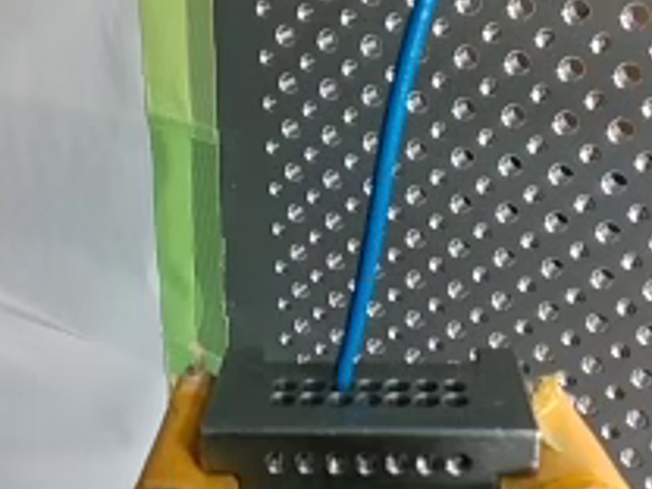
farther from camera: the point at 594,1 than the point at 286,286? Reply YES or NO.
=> NO.
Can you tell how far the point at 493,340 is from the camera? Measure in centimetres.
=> ~40.6 centimeters.
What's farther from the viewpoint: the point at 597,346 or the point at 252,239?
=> The point at 252,239.
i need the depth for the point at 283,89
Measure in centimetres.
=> ~40.5 centimeters.
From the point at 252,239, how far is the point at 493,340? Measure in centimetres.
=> ~12.4 centimeters.
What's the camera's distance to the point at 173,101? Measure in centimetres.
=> ~44.0 centimeters.
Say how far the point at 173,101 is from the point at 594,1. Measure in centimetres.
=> ~20.0 centimeters.
